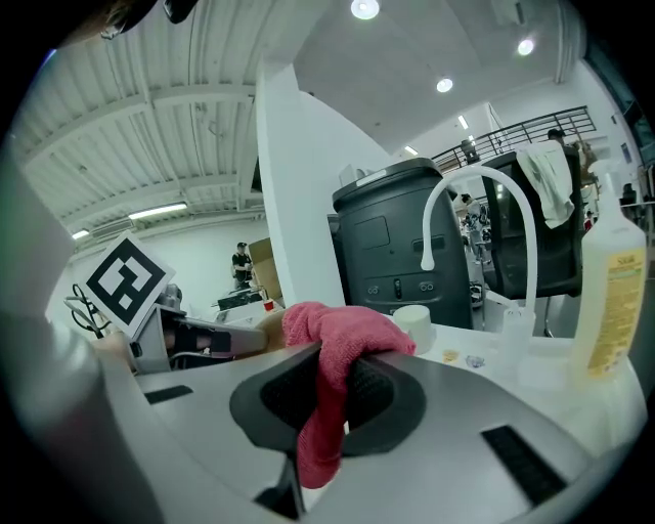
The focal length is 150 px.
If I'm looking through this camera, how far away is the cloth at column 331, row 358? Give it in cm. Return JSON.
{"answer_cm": 8.4}

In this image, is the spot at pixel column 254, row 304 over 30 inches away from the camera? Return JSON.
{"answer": true}

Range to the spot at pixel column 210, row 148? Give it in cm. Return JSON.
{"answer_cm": 155.6}

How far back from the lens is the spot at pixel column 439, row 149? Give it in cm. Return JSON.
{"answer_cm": 387.5}

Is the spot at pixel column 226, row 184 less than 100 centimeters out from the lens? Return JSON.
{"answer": false}

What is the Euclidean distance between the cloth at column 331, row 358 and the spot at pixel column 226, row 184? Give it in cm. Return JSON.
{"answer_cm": 320.1}

